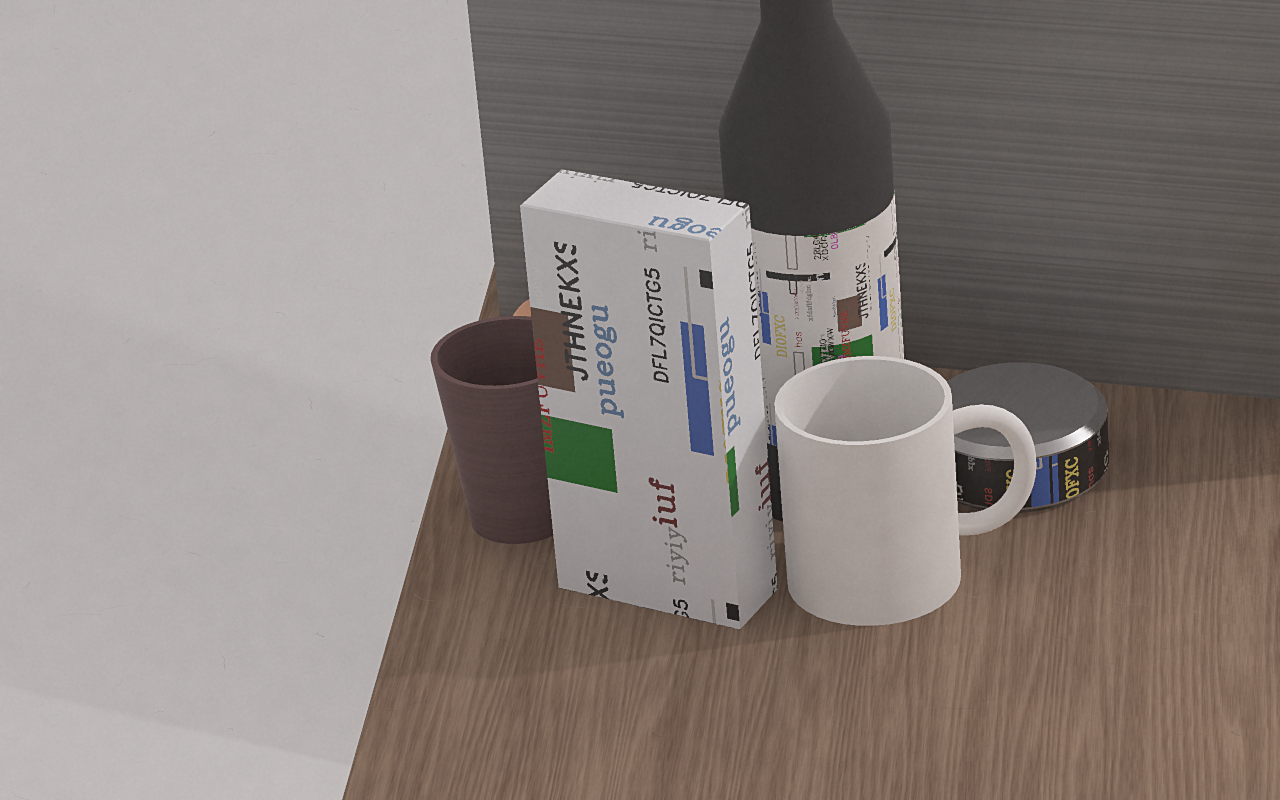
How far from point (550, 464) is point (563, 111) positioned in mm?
241

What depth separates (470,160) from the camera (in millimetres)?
4168

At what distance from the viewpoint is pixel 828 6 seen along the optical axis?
208.1cm

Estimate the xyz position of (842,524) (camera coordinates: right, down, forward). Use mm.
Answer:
(88, 54, 2078)

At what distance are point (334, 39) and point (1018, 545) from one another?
233.2cm

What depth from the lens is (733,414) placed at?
2.060 meters

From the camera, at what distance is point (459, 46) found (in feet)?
14.337

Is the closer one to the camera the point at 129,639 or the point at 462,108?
the point at 129,639

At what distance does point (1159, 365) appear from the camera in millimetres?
2255

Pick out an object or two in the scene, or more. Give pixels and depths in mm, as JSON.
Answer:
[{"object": "box", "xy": [651, 396], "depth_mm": 2067}, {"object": "cup", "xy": [496, 426], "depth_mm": 2145}]

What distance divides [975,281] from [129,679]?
1.356 meters

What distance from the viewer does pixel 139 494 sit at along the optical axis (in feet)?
12.186

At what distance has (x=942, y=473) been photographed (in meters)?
2.083

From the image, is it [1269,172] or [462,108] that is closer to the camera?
[1269,172]

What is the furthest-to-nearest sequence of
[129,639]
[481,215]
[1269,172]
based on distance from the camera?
1. [481,215]
2. [129,639]
3. [1269,172]

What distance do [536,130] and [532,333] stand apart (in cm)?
14.9

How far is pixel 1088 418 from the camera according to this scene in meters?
2.173

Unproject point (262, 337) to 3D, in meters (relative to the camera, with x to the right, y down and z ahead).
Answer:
(-0.309, -0.051, 3.919)
